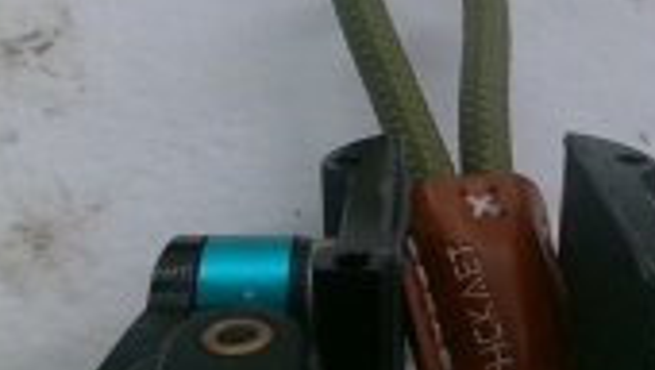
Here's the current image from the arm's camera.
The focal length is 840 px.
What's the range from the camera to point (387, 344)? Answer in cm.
Roughly 7.8 cm.

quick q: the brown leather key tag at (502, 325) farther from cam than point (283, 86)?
No.

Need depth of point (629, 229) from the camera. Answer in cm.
Roughly 8.0 cm.

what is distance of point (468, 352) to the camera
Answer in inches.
Roughly 3.6 in.

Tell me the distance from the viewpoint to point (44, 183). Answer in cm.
Roughly 13.6 cm.

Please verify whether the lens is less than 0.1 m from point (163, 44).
No.

